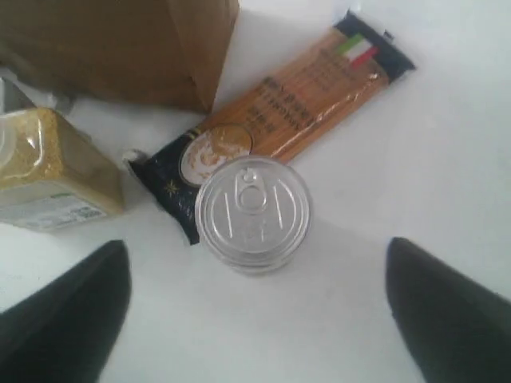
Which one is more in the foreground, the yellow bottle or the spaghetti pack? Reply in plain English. The yellow bottle sits closer.
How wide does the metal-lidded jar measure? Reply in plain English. 73 millimetres wide.
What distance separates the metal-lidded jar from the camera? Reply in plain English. The metal-lidded jar sits about 255 millimetres away.
